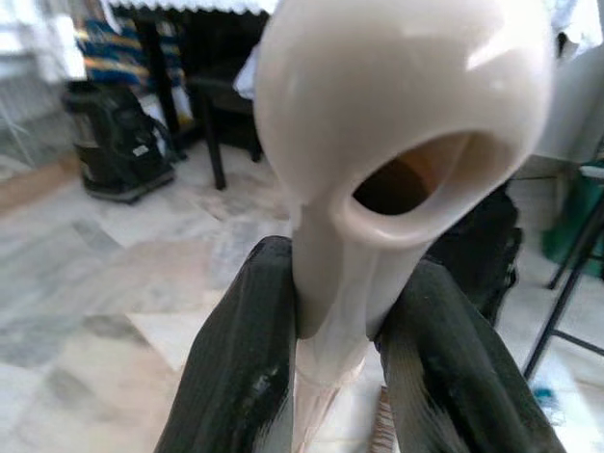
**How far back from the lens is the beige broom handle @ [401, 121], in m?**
0.054 m.

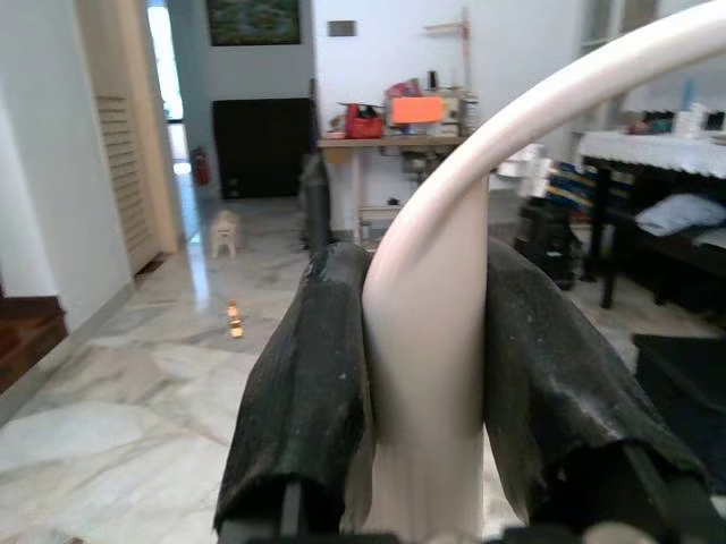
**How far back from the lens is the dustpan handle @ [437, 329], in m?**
0.069 m.

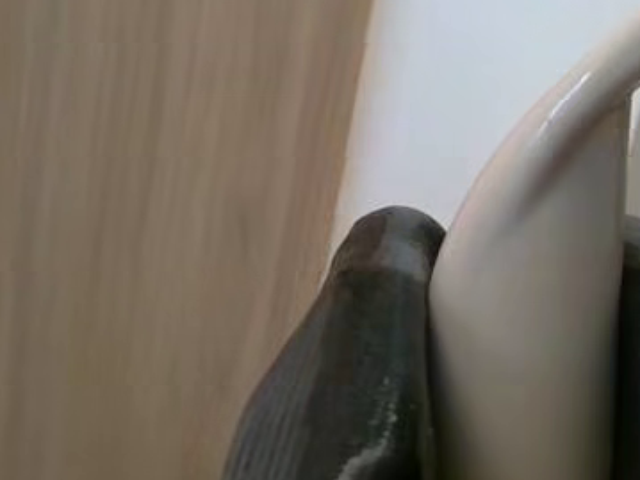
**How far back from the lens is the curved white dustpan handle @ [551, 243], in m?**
0.064 m.

